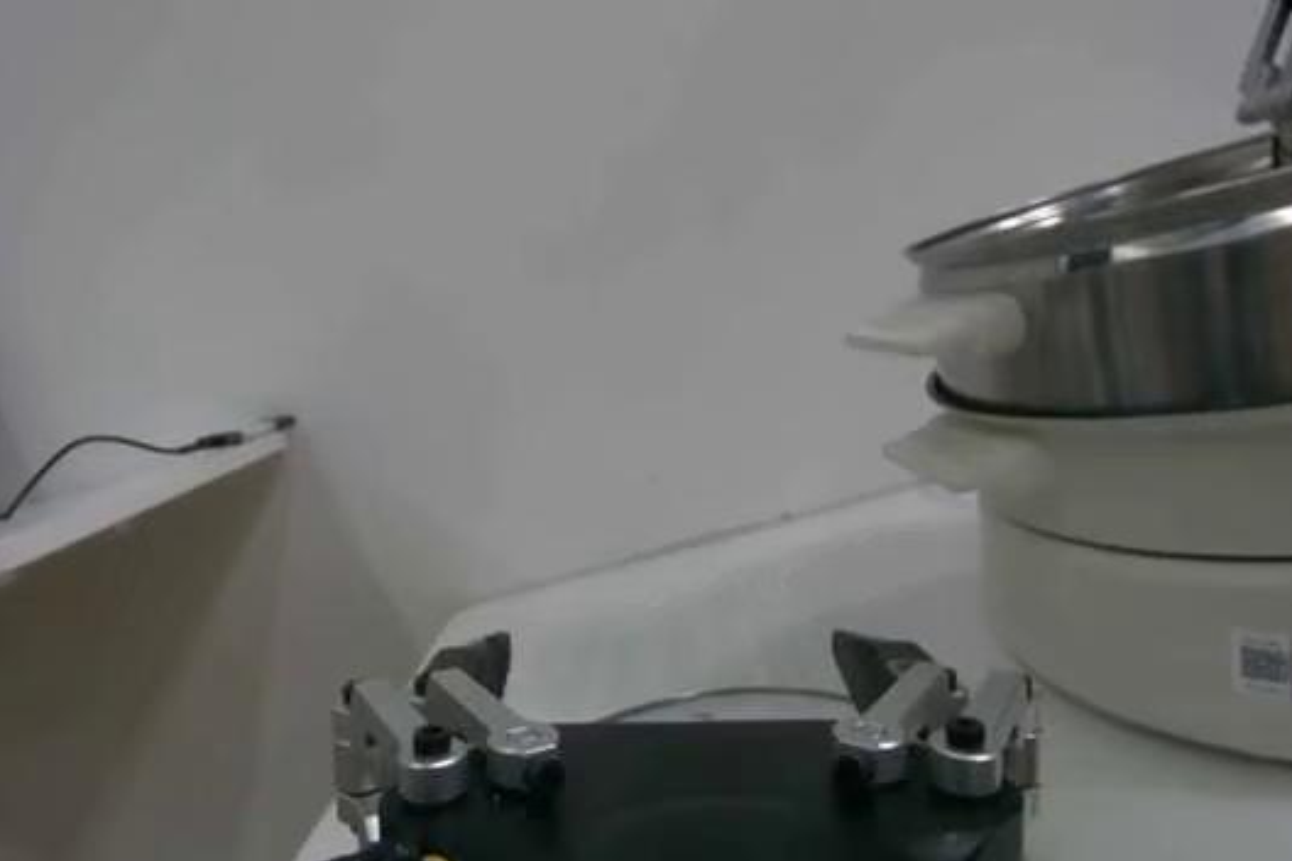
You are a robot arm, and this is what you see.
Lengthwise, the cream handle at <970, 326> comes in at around 7.3 centimetres.
